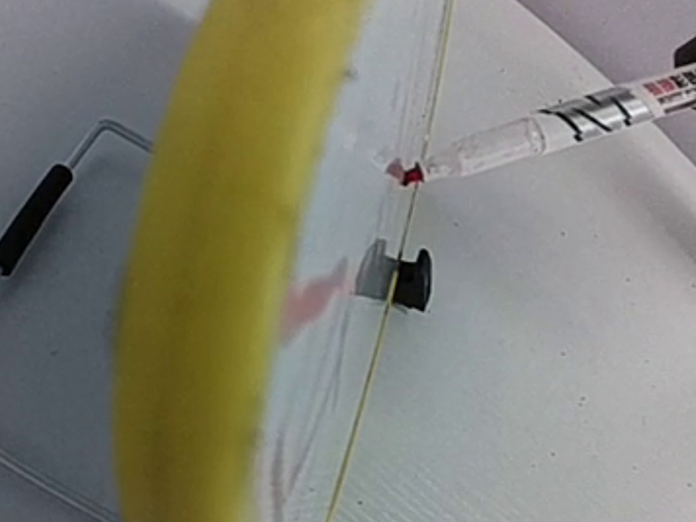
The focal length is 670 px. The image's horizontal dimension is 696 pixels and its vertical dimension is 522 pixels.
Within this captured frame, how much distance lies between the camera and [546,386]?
338mm

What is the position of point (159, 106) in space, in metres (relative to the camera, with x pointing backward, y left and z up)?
(-0.317, 0.092, 0.078)

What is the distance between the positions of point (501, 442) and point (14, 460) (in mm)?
214

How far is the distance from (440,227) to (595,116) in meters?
0.219

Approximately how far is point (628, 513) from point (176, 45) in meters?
0.352

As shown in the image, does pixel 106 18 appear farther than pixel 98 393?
Yes

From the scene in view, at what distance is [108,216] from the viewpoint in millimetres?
267

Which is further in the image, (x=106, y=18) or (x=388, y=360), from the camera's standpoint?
(x=106, y=18)

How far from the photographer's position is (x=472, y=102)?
0.461 meters

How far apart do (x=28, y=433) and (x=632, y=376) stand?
336 mm

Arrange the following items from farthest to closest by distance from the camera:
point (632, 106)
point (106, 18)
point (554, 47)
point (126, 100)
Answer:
point (554, 47), point (106, 18), point (126, 100), point (632, 106)

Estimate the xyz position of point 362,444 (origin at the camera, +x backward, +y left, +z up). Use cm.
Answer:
(-26.5, -0.7, -7.5)

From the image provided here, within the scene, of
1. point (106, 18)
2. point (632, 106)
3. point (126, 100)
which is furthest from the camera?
point (106, 18)

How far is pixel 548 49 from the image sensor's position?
596 mm

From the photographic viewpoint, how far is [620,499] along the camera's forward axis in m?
0.322

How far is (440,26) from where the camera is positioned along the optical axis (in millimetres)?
516

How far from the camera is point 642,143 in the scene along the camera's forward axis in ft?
1.919

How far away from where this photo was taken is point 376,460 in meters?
0.264

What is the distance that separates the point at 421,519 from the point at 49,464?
148 millimetres

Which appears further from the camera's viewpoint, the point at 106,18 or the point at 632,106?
the point at 106,18

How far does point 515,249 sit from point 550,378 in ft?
0.271

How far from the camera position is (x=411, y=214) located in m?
0.358

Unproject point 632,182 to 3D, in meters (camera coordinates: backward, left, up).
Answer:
(-0.525, -0.239, 0.067)
